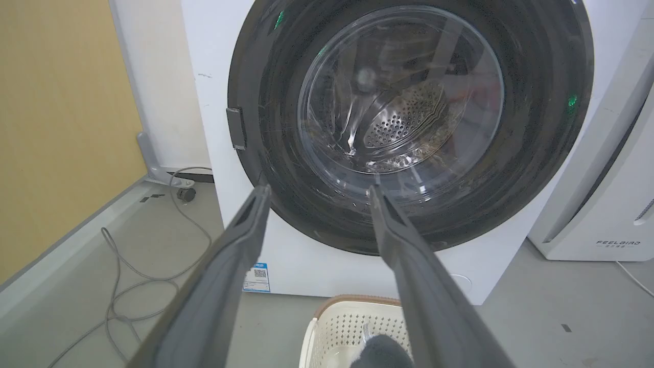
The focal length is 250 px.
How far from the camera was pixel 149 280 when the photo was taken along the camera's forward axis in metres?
0.678

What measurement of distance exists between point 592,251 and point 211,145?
1083mm

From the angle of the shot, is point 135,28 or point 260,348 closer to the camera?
point 260,348

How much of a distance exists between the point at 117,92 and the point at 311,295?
92.3 centimetres

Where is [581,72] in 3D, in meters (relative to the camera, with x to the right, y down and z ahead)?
(0.315, -0.132, 0.286)

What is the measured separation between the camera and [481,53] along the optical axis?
33.4 cm

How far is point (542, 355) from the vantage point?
1.733 ft

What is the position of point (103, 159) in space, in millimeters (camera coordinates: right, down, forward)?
(-737, -66, 810)

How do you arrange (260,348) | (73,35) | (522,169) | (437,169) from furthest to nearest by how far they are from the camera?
(73,35) > (260,348) > (437,169) > (522,169)

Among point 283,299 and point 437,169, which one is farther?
point 283,299

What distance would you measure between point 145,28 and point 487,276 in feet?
4.013

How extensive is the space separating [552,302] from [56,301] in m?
1.316

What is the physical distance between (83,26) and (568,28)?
1107 millimetres

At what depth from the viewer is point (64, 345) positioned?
1.704ft

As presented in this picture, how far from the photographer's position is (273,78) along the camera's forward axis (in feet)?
1.122

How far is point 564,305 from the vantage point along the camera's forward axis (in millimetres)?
632

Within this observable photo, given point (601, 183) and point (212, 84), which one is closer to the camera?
point (212, 84)

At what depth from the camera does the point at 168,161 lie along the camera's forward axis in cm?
106.6

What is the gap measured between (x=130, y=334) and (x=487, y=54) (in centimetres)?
87.9

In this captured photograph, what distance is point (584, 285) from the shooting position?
68.0 cm

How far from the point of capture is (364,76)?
1.262 ft

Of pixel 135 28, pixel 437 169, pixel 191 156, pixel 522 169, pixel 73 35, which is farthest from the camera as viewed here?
pixel 191 156

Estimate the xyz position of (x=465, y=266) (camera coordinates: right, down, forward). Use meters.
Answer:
(0.301, 0.186, 0.530)
